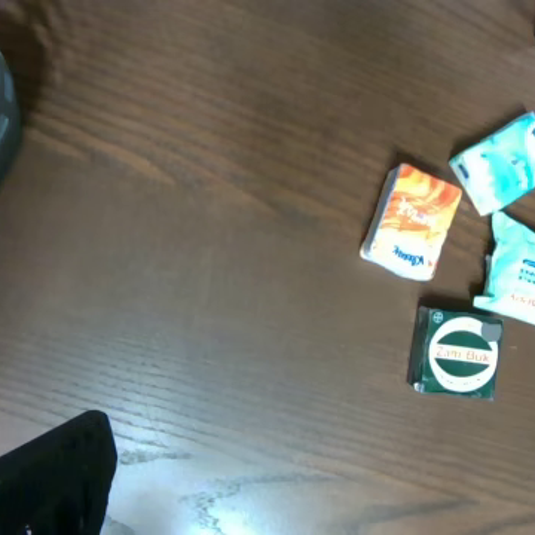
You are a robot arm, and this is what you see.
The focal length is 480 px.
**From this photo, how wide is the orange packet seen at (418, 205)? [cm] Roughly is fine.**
Width-wise, the orange packet seen at (418, 205) comes in at 5 centimetres.

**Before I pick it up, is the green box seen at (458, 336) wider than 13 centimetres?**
no

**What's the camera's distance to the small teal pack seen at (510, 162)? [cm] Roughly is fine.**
Looking through the camera, the small teal pack seen at (510, 162) is about 37 centimetres away.

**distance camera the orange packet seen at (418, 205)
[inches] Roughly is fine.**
In camera coordinates, the orange packet seen at (418, 205) has a depth of 14 inches.

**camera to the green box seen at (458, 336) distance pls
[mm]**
Seen from the camera, the green box seen at (458, 336) lies at a depth of 359 millimetres.

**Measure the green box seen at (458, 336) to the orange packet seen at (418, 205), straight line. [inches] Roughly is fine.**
The actual distance between the green box seen at (458, 336) and the orange packet seen at (418, 205) is close to 4 inches.

